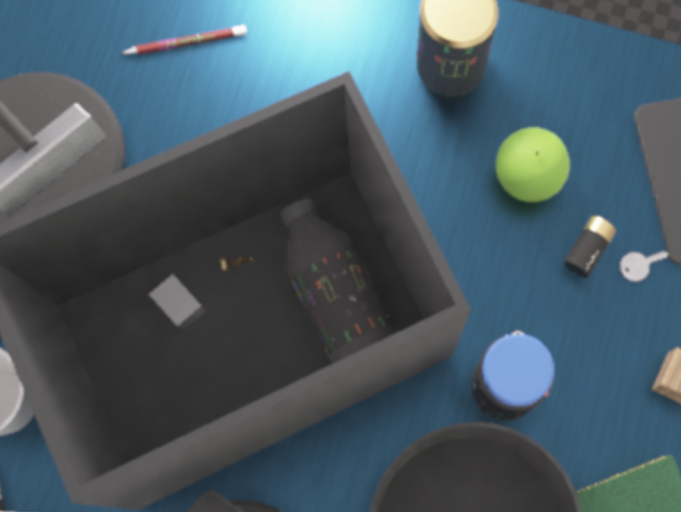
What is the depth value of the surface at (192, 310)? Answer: 103.8 cm
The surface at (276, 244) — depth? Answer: 107.6 cm
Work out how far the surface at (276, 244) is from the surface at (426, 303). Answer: 16.1 cm
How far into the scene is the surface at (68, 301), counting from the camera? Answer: 107.0 cm
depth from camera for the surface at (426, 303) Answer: 99.3 cm
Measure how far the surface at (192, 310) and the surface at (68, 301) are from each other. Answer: 11.5 cm
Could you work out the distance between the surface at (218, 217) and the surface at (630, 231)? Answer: 37.2 cm
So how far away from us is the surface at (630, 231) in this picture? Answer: 107.1 cm
